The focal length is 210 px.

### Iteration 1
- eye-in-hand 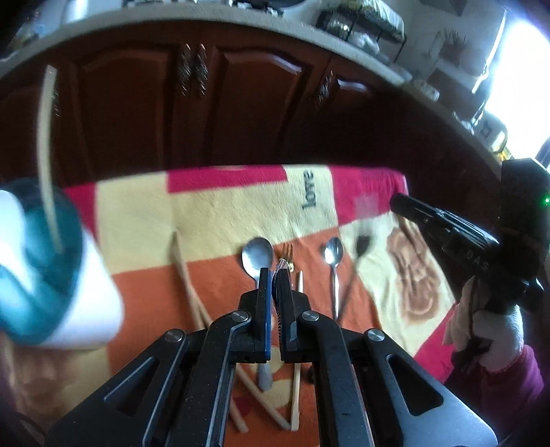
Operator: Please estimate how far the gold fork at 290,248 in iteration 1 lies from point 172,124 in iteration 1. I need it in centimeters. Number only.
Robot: 51.4

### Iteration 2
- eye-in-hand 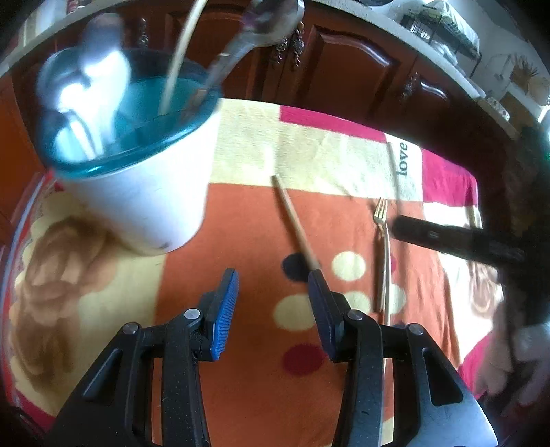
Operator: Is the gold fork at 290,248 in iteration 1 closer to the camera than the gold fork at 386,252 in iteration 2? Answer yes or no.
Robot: No.
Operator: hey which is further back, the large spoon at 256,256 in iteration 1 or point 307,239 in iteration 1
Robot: point 307,239 in iteration 1
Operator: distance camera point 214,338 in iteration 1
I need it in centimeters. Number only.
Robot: 6.7
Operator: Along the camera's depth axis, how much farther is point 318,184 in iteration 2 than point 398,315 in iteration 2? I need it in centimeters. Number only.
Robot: 6.5
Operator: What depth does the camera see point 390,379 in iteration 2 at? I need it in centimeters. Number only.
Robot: 13.8
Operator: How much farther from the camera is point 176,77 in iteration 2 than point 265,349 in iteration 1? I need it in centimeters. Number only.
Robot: 5.0
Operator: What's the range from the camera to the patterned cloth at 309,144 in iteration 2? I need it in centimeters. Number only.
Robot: 23.9
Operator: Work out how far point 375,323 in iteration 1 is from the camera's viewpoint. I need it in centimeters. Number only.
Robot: 24.8
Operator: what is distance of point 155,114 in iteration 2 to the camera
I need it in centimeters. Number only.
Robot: 12.8
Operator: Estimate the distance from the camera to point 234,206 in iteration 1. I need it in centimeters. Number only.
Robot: 26.2
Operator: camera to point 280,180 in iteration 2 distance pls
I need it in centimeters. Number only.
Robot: 23.1
